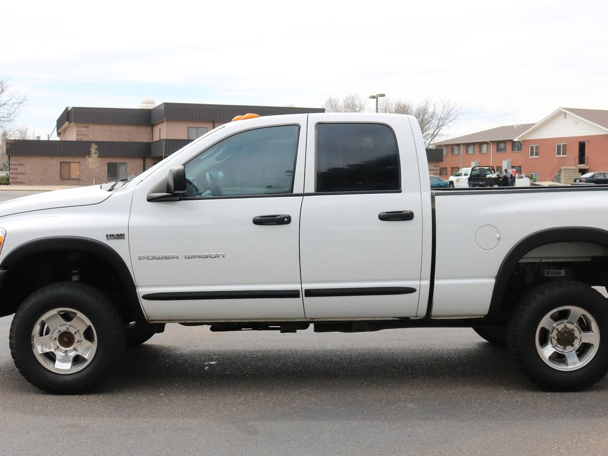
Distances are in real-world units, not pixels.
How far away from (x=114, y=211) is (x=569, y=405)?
11.5ft

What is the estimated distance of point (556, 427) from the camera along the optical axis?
479cm

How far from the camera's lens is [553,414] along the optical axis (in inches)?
199

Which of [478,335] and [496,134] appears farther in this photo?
[496,134]

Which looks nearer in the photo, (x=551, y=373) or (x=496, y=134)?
(x=551, y=373)

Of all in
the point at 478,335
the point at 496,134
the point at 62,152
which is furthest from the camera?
the point at 496,134

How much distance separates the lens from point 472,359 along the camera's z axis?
6.62 metres

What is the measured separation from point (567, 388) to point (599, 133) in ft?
195

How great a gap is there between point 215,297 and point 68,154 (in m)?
62.1

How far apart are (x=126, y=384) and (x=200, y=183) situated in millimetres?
1673

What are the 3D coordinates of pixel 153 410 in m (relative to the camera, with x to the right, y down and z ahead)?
(-1.03, 1.24, 5.23)

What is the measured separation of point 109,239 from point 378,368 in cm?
245

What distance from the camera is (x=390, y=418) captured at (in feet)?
16.5

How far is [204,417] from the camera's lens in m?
5.08

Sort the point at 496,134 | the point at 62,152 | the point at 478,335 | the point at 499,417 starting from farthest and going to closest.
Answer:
the point at 496,134 → the point at 62,152 → the point at 478,335 → the point at 499,417

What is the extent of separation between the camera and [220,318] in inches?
219

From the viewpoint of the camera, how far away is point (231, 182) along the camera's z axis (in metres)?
5.59

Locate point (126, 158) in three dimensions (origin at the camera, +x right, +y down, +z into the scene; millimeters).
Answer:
(-15045, -5889, 65335)

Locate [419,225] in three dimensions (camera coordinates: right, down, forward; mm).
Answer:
(827, -18, 5432)

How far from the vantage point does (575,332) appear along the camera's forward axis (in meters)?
5.59

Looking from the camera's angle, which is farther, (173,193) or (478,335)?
(478,335)

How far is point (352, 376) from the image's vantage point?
6112 mm

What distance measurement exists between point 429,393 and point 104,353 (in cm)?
237
